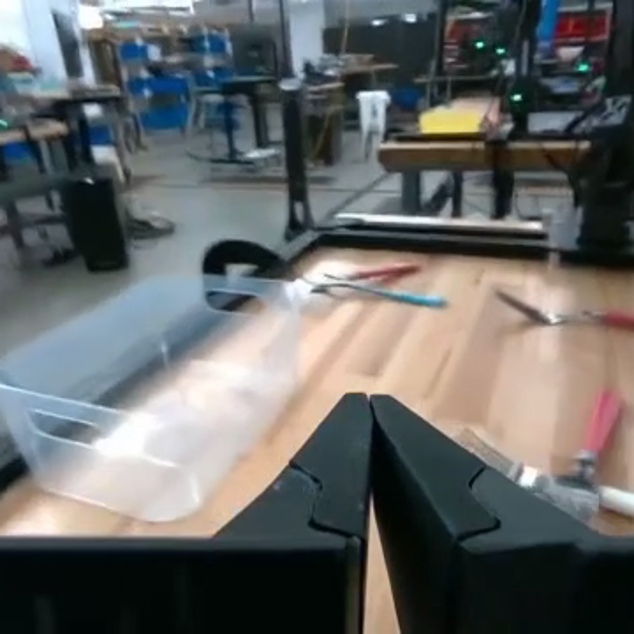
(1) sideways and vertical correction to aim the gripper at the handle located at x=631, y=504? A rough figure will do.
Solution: 16 centimetres right, 15 centimetres down.
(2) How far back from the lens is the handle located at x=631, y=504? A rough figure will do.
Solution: 31 centimetres.
